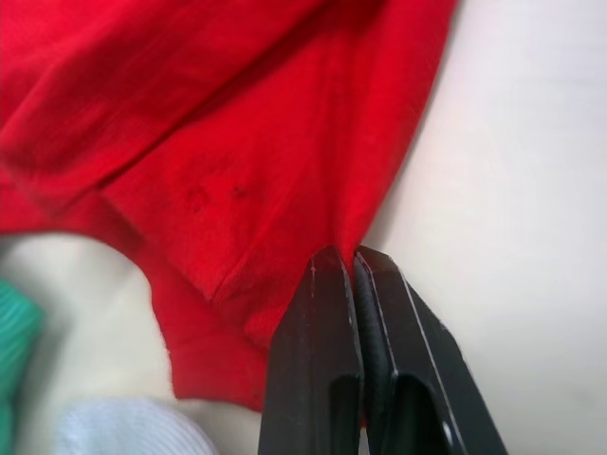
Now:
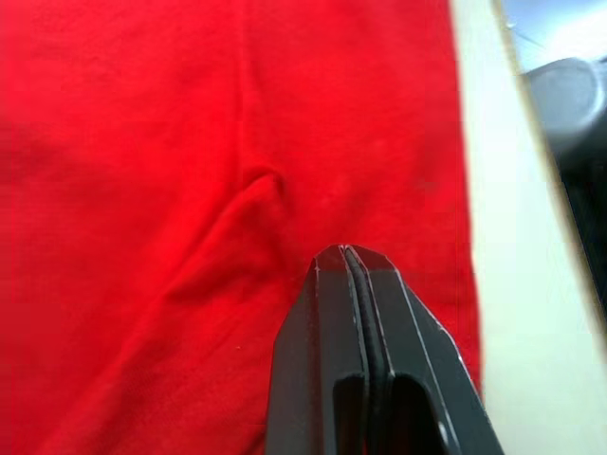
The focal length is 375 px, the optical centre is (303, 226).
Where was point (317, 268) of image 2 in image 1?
on the gripper
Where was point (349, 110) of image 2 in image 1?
out of view
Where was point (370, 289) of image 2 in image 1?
on the gripper
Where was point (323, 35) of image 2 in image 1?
out of view
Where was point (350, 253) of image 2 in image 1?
moved
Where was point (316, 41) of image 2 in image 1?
out of view
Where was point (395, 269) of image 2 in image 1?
on the gripper
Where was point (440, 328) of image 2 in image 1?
on the gripper
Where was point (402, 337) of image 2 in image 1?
on the gripper
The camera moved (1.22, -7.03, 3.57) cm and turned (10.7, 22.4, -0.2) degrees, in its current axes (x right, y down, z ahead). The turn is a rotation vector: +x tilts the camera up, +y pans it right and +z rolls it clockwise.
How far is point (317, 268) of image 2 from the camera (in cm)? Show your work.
Match in image 1: it moves with the camera, so can't triangulate
Depth by eye ≈ 7.6 cm
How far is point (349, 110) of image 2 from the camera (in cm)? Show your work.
Match in image 1: out of view, so can't triangulate
Depth by eye ≈ 11.9 cm
